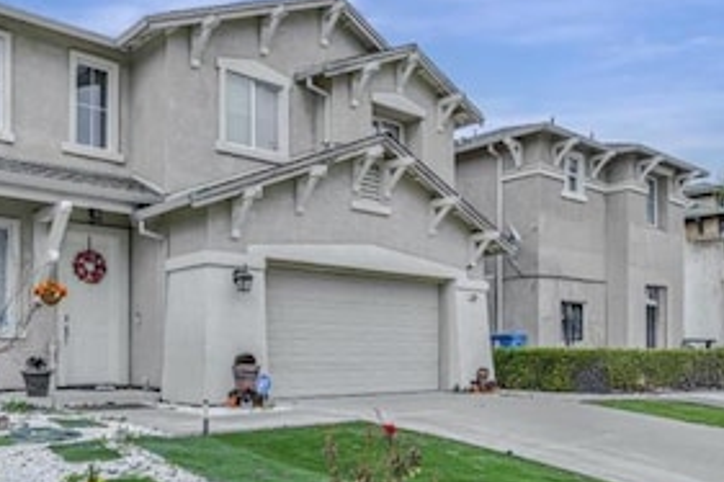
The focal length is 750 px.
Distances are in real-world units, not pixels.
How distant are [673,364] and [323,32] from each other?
36.2ft

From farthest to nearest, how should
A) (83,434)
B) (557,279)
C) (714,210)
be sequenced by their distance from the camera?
(714,210)
(557,279)
(83,434)

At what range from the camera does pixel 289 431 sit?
9020mm

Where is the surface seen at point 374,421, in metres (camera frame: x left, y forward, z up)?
(-0.16, 9.99, -2.46)

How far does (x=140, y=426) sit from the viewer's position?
9.07 m

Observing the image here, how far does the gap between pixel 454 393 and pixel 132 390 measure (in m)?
6.36

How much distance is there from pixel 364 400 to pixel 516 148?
1063 centimetres

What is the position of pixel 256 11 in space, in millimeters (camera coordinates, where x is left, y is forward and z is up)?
(2034, 14823, 4194)

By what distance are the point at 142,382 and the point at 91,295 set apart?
69.5 inches

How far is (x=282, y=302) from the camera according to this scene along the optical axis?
13.0m

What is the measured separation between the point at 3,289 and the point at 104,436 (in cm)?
489

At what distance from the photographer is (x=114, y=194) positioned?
12298mm

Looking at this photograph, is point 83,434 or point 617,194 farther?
point 617,194

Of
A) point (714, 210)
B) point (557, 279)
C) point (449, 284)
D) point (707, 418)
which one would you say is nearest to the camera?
point (707, 418)

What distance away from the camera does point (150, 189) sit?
13.2 m

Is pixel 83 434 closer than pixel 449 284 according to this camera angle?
Yes

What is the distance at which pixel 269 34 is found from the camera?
1522cm

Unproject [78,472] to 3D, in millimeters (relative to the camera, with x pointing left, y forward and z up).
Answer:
(2538, 6332, -2059)

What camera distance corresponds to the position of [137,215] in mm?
12496

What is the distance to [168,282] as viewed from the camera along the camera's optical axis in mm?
12384

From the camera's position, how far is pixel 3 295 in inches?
468

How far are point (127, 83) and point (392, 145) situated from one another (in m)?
5.09
